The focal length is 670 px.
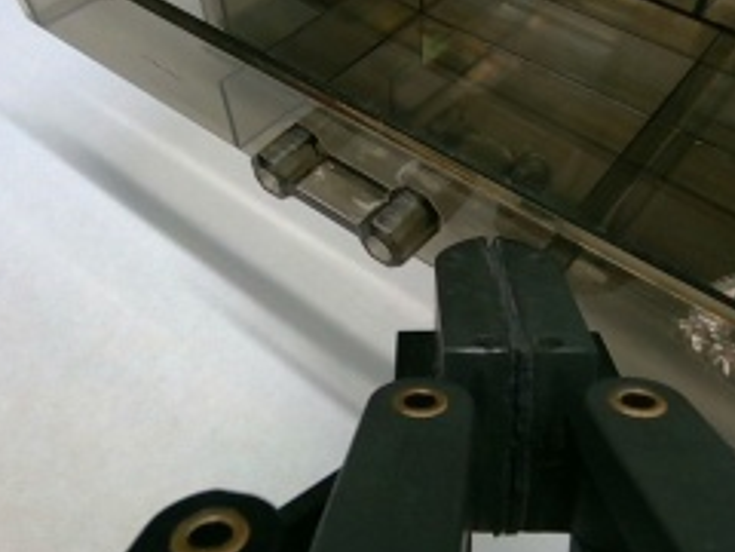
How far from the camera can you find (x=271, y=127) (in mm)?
123

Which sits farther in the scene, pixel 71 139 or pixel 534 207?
pixel 71 139

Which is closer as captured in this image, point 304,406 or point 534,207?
point 534,207

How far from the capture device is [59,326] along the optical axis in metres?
0.165

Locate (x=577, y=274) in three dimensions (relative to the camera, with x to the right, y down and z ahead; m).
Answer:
(0.028, 0.000, 0.085)

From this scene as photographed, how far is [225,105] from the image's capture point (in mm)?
130

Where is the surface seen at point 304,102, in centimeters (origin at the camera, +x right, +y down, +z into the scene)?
(-1.0, -2.7, 10.5)

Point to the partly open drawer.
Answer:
[522,115]

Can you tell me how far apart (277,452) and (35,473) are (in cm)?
4.9

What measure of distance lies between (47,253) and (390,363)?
0.309ft

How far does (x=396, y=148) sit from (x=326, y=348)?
0.071m

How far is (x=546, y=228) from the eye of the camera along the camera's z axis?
0.085 metres

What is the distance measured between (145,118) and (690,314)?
0.178 m

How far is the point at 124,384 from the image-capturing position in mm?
155

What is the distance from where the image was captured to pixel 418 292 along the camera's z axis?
6.50 inches

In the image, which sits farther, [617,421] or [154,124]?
[154,124]

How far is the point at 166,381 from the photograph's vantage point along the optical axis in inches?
6.09

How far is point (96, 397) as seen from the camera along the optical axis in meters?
0.153
